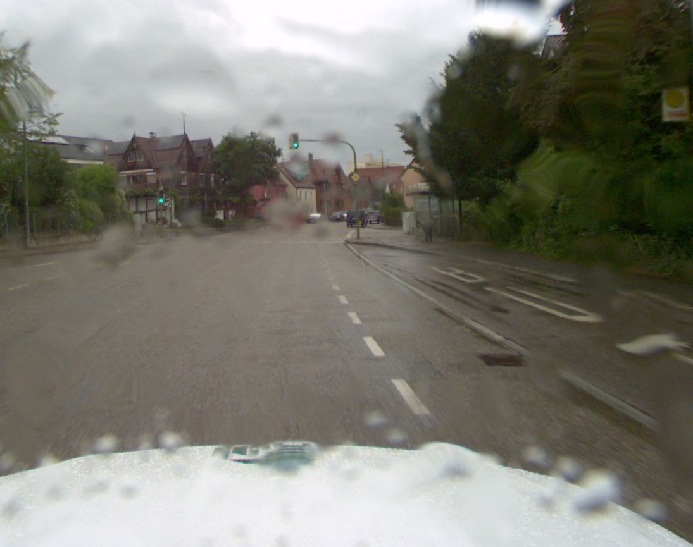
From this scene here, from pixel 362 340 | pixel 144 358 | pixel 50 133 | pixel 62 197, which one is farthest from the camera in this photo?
pixel 62 197

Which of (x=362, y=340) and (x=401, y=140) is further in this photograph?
(x=401, y=140)

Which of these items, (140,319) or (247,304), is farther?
(247,304)

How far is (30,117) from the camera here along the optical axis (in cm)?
2426

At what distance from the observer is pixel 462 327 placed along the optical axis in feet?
28.8

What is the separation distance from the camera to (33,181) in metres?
27.4

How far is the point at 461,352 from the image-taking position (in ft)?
23.7

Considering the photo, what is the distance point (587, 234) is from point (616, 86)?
5198 millimetres

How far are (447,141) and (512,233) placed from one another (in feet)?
12.8

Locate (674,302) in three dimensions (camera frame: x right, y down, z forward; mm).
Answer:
(4661, 364, 9923)

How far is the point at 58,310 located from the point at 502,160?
17.2m

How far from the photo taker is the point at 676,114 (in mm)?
11898

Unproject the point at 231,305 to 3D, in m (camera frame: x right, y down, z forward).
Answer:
(-2.04, 0.54, 10.42)

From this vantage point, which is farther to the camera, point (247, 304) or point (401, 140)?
point (401, 140)

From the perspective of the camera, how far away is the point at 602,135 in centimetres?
1261

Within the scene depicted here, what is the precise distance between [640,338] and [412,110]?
1876 centimetres

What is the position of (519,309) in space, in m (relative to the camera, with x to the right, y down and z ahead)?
(2.55, 0.51, 10.11)

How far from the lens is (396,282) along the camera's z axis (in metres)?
14.4

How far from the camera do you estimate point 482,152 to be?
22.7 m

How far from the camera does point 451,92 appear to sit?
25219mm

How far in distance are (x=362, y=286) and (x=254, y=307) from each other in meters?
3.91

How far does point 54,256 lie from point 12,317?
45.4ft

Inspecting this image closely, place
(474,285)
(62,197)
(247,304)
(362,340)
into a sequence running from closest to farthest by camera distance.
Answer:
1. (362,340)
2. (247,304)
3. (474,285)
4. (62,197)
